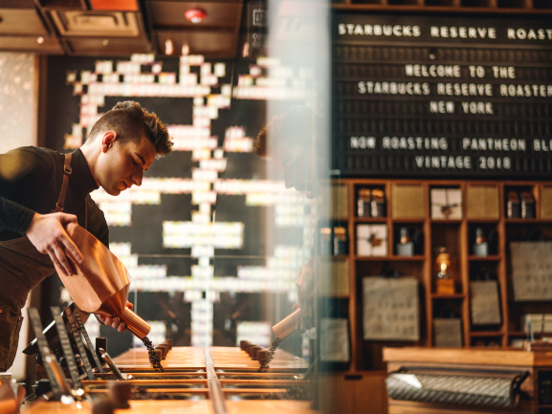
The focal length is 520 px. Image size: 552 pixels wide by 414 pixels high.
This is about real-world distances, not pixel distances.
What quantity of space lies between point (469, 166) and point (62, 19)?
2673 millimetres

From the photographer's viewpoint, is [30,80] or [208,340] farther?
[30,80]

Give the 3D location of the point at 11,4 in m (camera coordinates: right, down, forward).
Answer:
(-1.61, -1.23, 3.14)

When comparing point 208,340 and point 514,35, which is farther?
point 514,35

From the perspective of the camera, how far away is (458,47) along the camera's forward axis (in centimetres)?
311

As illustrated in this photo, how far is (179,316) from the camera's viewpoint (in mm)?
3462

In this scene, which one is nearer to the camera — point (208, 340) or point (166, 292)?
point (208, 340)

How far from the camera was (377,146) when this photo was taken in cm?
303

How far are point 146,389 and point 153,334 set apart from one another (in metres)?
2.60

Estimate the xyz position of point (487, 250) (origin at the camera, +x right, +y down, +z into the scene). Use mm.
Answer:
(1343, 274, 3304)

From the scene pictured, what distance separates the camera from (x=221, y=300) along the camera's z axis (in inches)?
50.9

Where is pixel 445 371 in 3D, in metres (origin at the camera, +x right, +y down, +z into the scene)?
(0.73, 0.71, 2.24)

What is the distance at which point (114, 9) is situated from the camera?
10.4 ft

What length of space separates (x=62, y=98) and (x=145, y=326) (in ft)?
10.7

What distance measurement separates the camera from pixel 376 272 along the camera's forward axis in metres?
3.43

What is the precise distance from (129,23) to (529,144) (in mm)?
2587

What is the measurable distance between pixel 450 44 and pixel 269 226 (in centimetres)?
278

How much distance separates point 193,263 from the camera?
144 inches

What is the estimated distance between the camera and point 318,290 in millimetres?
431

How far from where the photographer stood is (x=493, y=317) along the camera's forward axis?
3222 mm

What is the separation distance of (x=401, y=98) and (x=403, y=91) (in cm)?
5

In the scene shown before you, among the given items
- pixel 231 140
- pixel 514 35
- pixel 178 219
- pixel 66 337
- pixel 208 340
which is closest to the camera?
pixel 66 337

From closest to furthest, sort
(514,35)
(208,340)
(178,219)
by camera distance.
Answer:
(208,340) → (514,35) → (178,219)
